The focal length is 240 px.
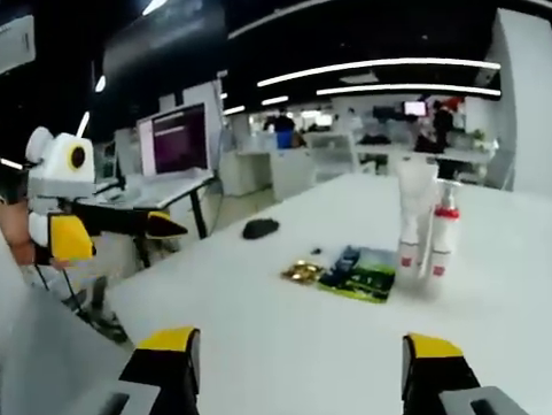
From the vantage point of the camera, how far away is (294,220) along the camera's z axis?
0.66m

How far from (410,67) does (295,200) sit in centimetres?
483.0

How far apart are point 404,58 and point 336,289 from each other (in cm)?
478.4

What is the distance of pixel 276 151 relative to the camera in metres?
2.92

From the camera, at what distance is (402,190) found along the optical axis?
31.3 cm

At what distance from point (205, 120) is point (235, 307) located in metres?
0.57

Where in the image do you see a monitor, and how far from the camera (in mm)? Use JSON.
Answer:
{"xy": [175, 140], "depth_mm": 747}

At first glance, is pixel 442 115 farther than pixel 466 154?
Yes

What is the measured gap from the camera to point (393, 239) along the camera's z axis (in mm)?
477

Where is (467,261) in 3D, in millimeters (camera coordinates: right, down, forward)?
(358, 97, 344)

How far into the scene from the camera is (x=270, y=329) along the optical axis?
29.0 cm

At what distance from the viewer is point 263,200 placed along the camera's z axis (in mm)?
3423

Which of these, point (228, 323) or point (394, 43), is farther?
point (394, 43)

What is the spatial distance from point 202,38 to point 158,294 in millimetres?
648

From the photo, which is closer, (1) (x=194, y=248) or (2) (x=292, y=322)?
(2) (x=292, y=322)

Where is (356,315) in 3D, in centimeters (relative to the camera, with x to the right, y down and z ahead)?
(10.6, 14.4, 28.9)

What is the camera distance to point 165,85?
0.63 m

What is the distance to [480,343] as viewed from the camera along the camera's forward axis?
180 millimetres
